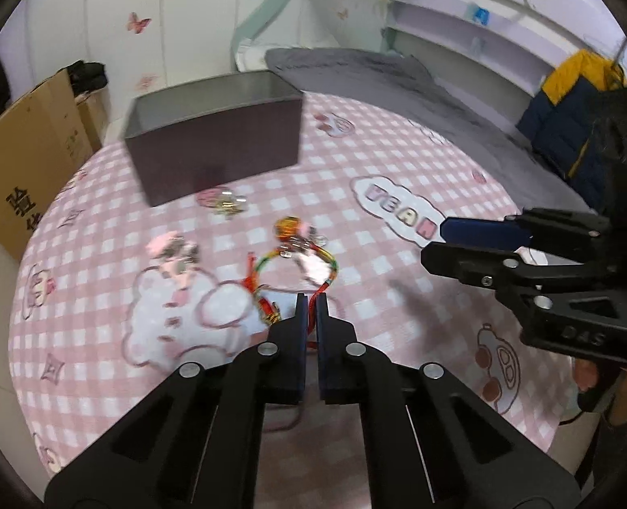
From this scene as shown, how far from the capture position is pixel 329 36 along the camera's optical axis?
1.112 m

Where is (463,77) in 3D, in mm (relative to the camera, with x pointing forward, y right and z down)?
(1050, 938, -1070)

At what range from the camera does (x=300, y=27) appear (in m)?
1.000

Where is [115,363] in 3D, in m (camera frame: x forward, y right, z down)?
(0.103, -0.117, 0.068)

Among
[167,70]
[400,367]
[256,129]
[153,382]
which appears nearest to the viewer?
[400,367]

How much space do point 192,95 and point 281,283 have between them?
199 mm

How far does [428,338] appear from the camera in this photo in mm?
137

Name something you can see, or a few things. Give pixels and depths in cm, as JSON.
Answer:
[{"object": "table", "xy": [391, 158], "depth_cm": 23.9}]

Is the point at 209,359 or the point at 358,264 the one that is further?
the point at 358,264

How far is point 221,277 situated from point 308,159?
0.136 m

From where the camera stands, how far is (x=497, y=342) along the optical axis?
136 millimetres

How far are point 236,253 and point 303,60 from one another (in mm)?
1188

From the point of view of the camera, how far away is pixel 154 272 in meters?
0.141

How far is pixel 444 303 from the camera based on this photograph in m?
0.151

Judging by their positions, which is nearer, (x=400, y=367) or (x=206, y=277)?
(x=400, y=367)

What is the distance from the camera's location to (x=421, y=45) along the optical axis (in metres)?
1.141

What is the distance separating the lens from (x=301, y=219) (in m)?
0.179

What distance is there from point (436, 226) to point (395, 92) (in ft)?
3.295
